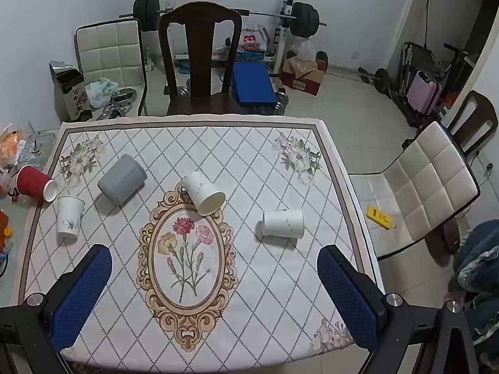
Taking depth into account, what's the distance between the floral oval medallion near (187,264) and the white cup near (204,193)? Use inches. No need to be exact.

Around 6 inches, point to point.

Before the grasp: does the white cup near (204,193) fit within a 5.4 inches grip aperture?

Yes

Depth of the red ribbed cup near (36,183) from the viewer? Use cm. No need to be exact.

It's 52 centimetres away.

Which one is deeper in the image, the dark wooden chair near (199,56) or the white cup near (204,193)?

My answer is the dark wooden chair.

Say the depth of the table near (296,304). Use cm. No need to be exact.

Depth: 45 centimetres.

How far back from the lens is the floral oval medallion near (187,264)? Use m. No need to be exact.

I'd say 0.50 metres.

